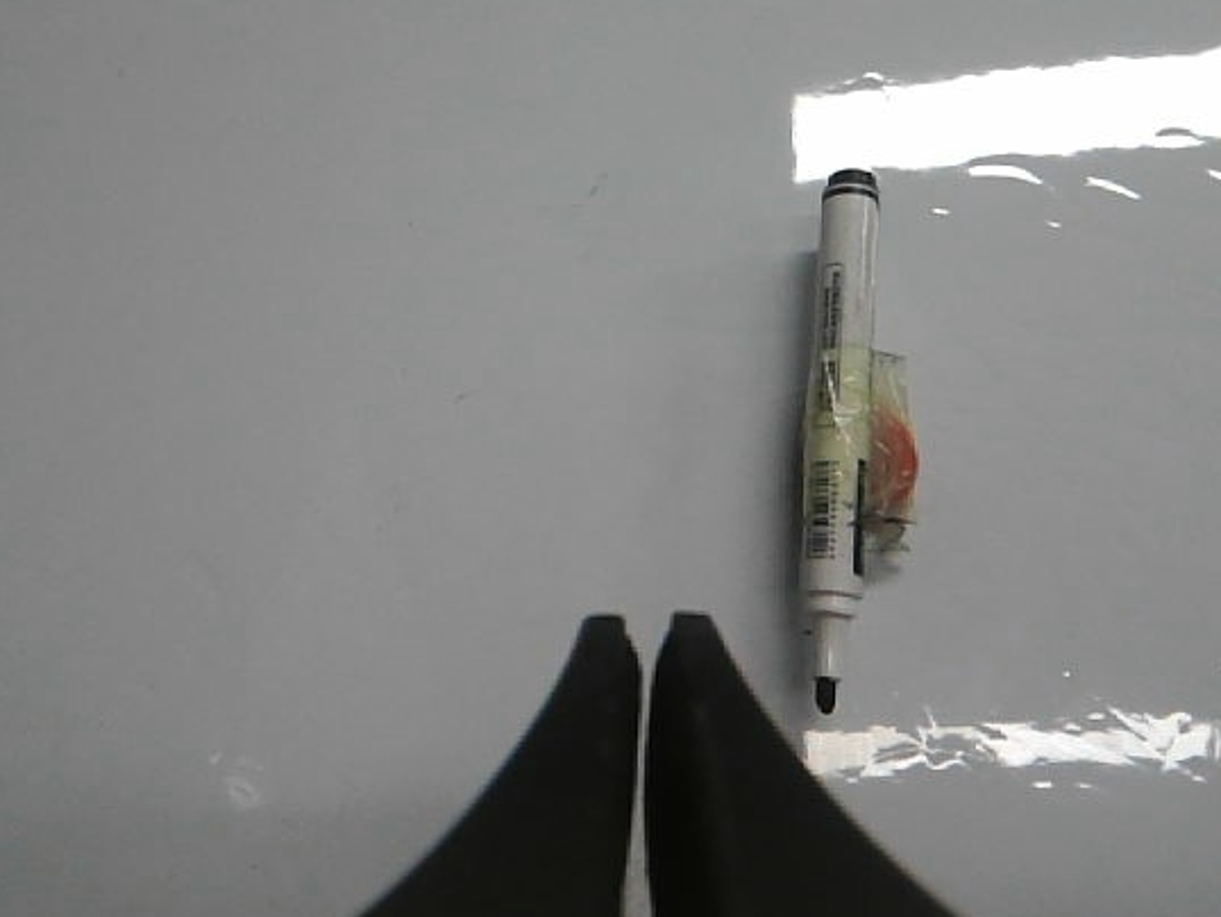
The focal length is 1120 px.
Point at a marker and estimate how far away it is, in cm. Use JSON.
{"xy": [838, 389], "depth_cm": 26.9}
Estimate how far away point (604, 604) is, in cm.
28.4
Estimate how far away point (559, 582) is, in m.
0.286
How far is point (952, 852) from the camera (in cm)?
26.3
